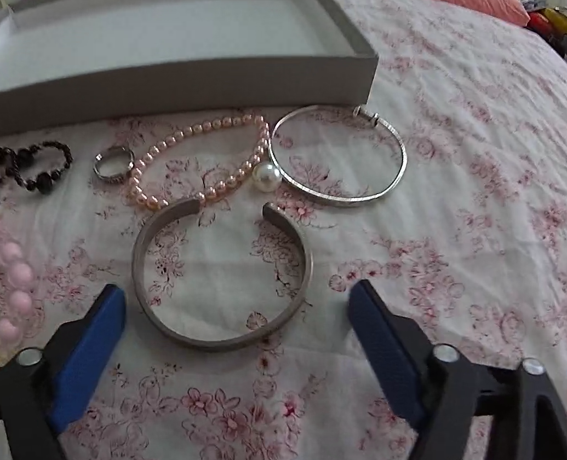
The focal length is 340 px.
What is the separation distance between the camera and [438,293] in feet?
0.43

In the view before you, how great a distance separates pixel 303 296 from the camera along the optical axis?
0.12m

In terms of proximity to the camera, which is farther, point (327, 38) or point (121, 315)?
point (327, 38)

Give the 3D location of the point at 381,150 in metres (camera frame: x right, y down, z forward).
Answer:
(0.053, -0.041, 0.172)

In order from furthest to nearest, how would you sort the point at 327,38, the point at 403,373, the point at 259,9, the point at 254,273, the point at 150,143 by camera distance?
the point at 259,9
the point at 327,38
the point at 150,143
the point at 254,273
the point at 403,373

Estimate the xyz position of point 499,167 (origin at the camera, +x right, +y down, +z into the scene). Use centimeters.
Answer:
(13.6, -3.4, 17.7)

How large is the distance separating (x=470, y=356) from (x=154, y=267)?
0.441 feet

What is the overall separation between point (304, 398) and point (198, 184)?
0.331ft

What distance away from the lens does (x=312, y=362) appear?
11.3 cm

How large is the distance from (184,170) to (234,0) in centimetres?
21.7

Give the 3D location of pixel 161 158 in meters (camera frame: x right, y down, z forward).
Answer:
(-0.059, -0.035, 0.155)

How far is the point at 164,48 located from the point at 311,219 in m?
0.17

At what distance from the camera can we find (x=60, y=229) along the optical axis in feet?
0.42

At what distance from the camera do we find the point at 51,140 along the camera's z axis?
155 millimetres

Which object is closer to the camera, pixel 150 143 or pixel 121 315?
pixel 121 315

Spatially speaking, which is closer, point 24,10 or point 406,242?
point 406,242

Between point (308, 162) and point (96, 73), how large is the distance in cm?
11.7

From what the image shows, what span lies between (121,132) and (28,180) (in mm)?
58

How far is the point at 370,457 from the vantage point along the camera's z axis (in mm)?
96

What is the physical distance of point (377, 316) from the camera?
9.8 cm

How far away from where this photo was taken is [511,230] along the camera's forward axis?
0.500ft

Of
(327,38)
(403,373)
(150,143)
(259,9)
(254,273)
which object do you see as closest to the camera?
(403,373)

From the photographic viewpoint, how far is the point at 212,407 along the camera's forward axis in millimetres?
102
